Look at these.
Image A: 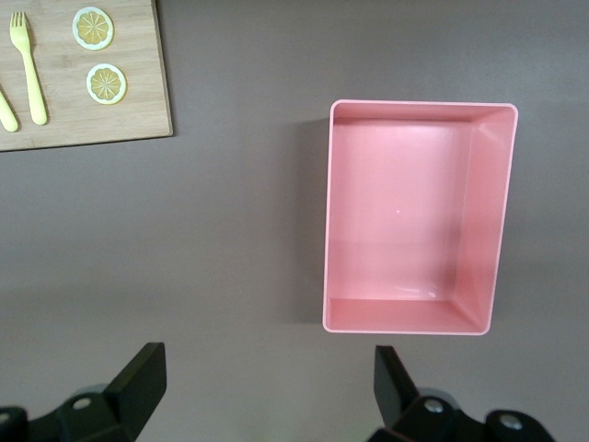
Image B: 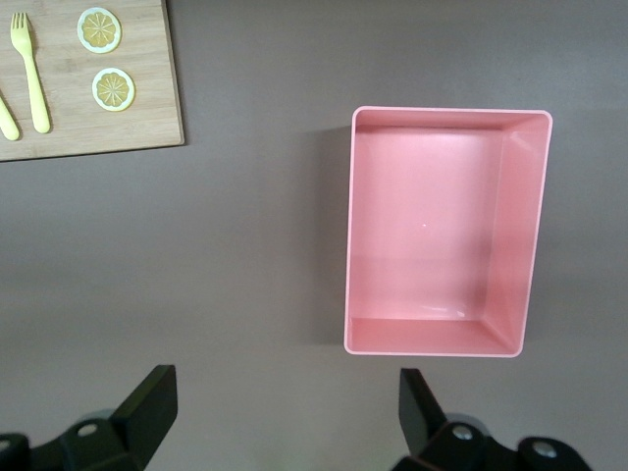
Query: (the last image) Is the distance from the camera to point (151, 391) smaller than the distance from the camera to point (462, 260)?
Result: Yep.
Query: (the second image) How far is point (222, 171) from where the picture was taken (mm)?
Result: 568
